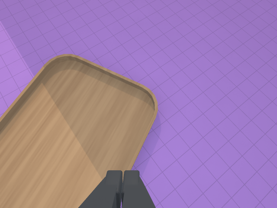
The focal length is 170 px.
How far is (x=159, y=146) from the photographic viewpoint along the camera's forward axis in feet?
0.538

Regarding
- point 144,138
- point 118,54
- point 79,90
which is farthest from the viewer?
point 118,54

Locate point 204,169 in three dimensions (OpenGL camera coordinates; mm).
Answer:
(62, -62, -157)

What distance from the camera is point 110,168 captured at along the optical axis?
0.502ft

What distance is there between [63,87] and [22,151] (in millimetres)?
72

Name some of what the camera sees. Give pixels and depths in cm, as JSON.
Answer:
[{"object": "tray", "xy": [70, 133], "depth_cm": 16.4}]

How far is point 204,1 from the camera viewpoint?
0.237 m

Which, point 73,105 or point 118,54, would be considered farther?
point 118,54

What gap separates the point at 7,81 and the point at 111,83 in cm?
11.7

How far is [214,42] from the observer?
0.212 m

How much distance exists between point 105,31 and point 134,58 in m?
0.055

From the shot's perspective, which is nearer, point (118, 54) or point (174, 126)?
point (174, 126)

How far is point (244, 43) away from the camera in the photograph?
21.2 cm

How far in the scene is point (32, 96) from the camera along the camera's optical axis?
0.177m

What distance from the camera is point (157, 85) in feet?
0.617

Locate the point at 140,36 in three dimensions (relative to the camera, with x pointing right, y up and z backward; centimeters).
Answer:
(0.3, 8.6, -21.3)

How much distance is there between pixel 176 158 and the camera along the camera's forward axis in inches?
6.31

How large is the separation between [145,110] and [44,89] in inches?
4.39
